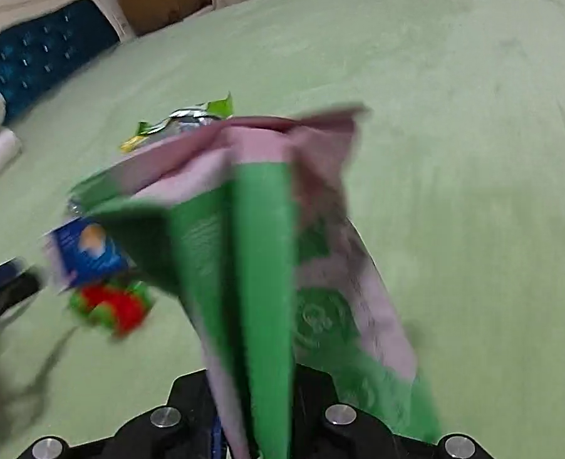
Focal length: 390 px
<question>What's the distance to pixel x=480, y=391 from the camera position? [centimetres] A rough figure will do. Digits only.</question>
<answer>15</answer>
<question>In three-dimensional space, how far apart are pixel x=85, y=268 and pixel x=431, y=391? [centimetres] A rough figure will do. Digits only.</question>
<answer>26</answer>
<question>Estimate the distance between the camera and pixel x=431, y=391. [centimetres] A rough figure will do. Digits only.</question>
<answer>16</answer>
